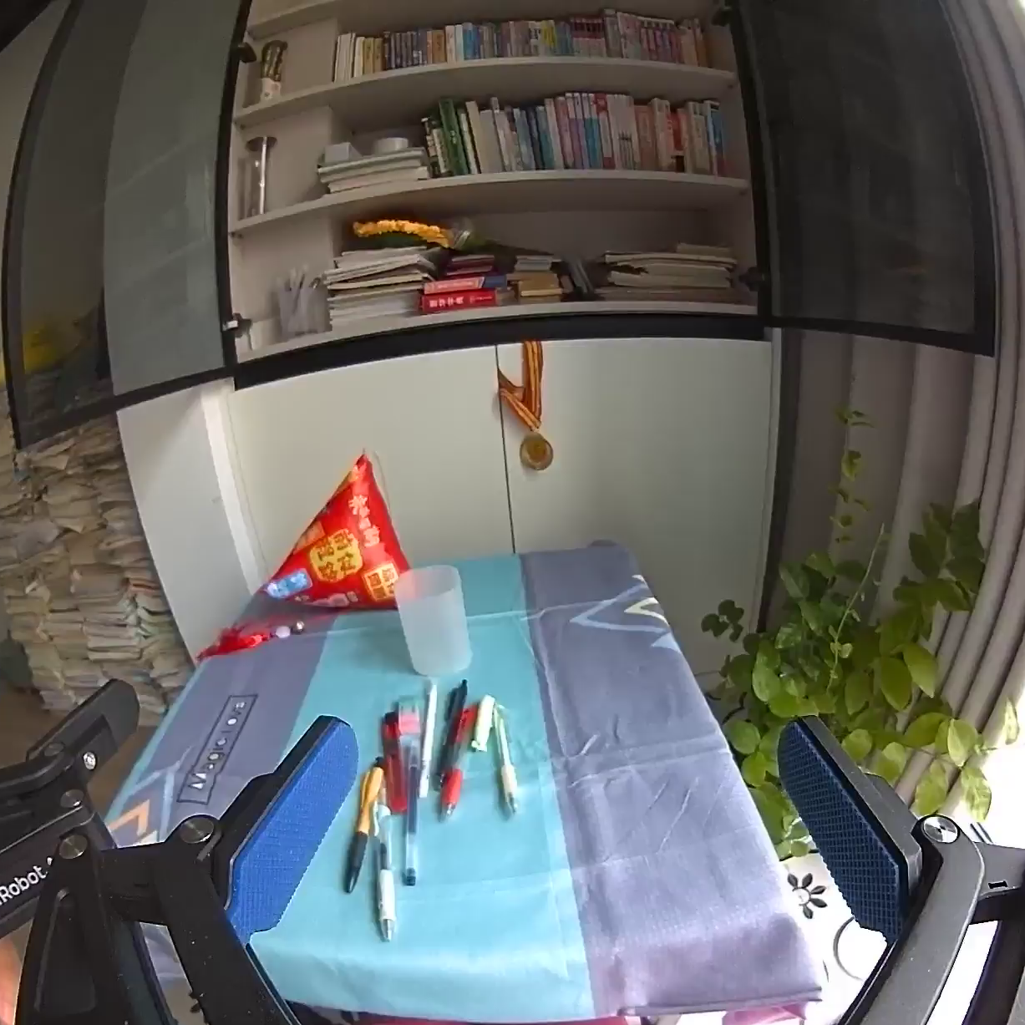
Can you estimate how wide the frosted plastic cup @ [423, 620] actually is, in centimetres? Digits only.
6.5
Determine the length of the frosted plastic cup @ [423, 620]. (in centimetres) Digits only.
11.6
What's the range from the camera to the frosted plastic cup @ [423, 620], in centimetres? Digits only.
49.1
